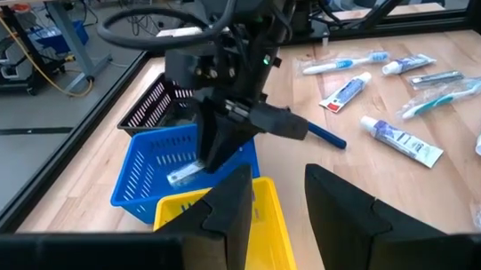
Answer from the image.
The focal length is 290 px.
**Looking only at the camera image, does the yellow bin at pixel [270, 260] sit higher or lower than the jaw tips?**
lower

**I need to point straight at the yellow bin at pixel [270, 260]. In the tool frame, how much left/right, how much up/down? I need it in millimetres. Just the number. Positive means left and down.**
[-5, 157]

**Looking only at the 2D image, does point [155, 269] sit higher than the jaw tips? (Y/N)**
N

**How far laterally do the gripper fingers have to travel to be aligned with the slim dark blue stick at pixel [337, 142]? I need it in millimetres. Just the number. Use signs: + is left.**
-98

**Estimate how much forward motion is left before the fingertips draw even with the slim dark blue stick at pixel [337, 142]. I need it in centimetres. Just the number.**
25.2

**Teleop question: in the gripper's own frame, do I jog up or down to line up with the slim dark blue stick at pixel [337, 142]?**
down

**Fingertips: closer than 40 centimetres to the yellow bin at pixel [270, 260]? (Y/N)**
Y

